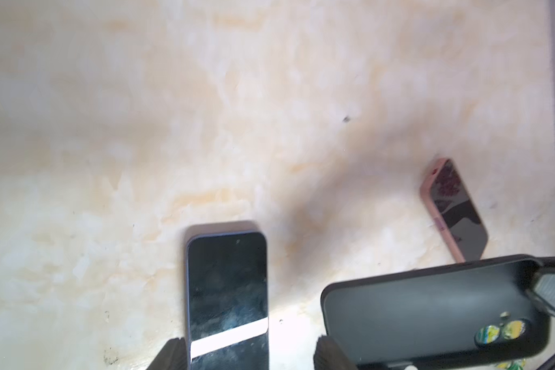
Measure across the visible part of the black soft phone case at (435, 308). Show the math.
Real size ≈ 7.5 cm
Edge pixels: (429, 268), (444, 369)
Size in pixels = sqrt((444 - 429)^2 + (369 - 268)^2) = 102 px
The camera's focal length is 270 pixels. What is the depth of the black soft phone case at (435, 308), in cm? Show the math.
Depth = focal length * real size / size in pixels = 270 * 7.5 / 102 = 19.9 cm
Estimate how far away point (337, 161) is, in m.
0.29
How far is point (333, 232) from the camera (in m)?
0.29
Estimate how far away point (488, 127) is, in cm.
43.3
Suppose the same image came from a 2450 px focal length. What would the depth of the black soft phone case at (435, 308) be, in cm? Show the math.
Depth = focal length * real size / size in pixels = 2450 * 7.5 / 102 = 180.1 cm
